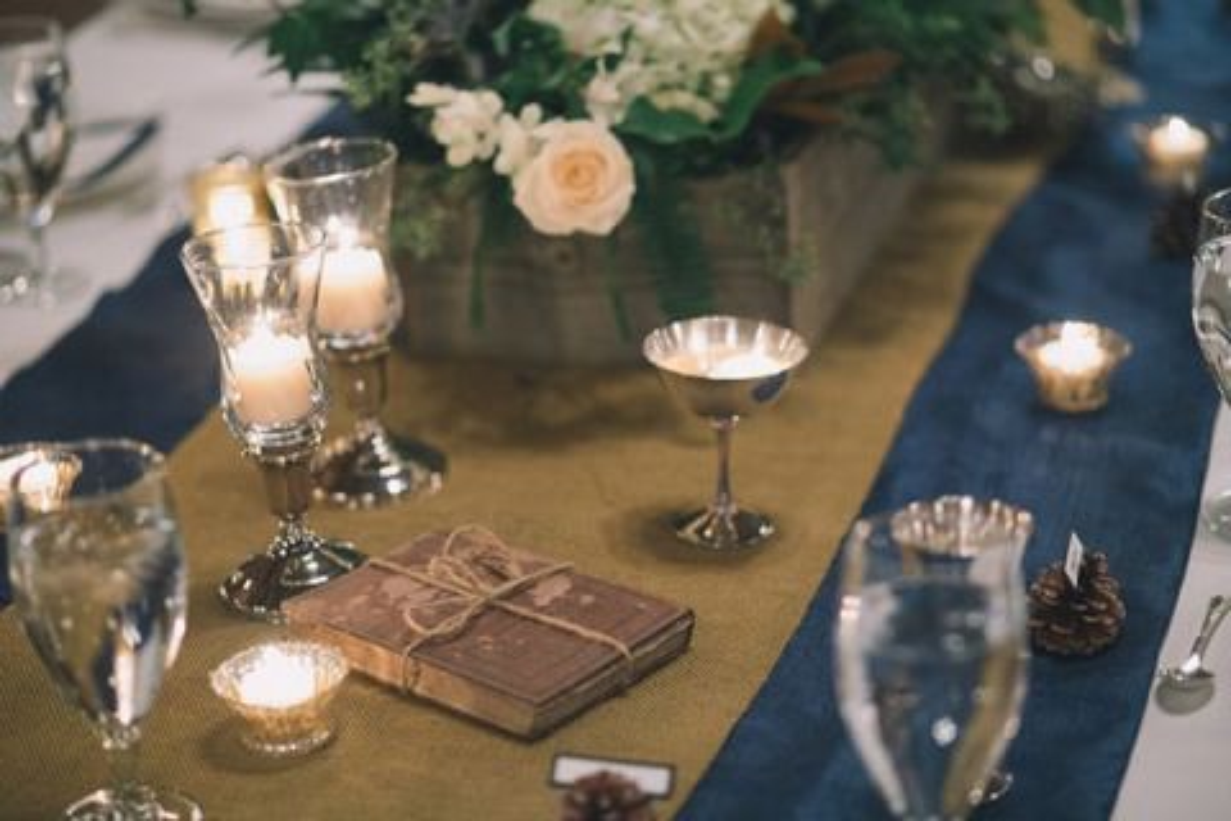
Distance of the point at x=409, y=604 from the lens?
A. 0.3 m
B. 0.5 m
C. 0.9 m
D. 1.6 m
D
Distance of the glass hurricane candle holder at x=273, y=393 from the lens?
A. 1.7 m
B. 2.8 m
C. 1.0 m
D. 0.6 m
A
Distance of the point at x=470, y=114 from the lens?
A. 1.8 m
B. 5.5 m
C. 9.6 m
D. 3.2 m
A
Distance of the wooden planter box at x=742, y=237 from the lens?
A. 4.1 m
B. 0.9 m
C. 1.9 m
C
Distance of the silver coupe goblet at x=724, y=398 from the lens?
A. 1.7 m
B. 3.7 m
A
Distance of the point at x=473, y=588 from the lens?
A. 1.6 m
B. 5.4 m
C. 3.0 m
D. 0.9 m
A
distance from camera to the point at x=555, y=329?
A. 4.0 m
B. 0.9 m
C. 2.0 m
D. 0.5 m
C
